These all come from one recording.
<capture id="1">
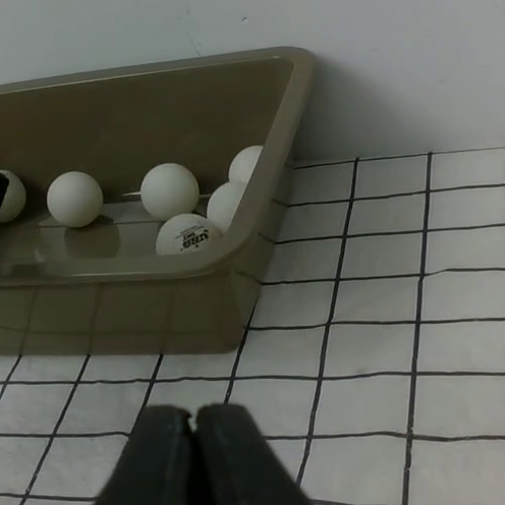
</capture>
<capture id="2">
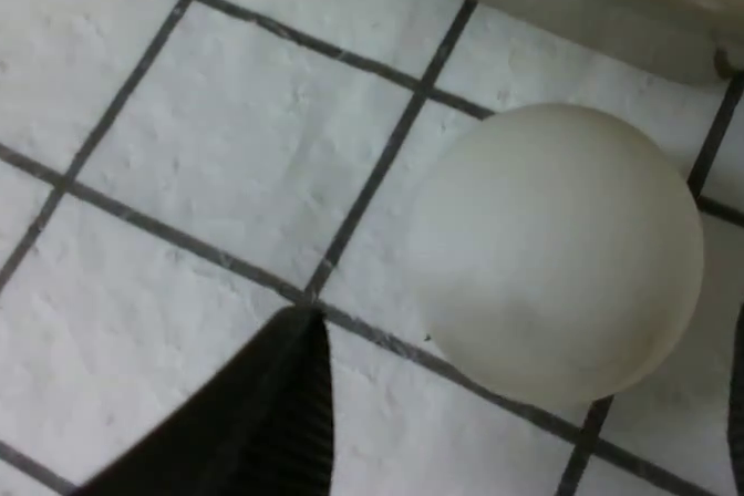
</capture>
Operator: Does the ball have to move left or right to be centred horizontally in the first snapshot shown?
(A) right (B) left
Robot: (A) right
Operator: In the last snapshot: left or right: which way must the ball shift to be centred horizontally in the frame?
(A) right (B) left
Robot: (B) left
